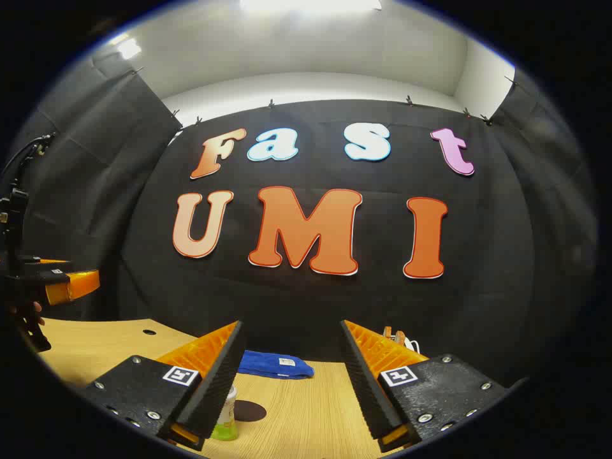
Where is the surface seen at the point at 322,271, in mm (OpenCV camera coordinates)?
(51, 143, 597)

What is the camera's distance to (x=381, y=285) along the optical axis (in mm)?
551

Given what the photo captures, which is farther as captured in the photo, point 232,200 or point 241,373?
point 232,200

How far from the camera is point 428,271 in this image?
0.536 metres

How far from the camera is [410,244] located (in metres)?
0.578

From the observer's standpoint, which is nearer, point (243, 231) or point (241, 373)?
point (241, 373)

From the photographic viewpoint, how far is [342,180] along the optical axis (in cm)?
72.4

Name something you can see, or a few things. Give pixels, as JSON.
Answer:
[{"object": "water bottle", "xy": [227, 417]}]

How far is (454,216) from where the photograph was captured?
0.584 meters

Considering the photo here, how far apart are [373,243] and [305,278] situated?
0.783 feet

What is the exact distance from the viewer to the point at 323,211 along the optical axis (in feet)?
2.222

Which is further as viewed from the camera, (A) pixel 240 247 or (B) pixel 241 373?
(A) pixel 240 247

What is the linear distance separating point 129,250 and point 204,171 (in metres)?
0.621

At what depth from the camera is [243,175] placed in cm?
82.5

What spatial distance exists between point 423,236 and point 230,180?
792mm

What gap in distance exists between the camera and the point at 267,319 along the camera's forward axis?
583mm

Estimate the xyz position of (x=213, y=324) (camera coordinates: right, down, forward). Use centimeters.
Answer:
(-32.1, 37.9, 59.7)

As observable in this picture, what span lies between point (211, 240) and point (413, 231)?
28.02 inches
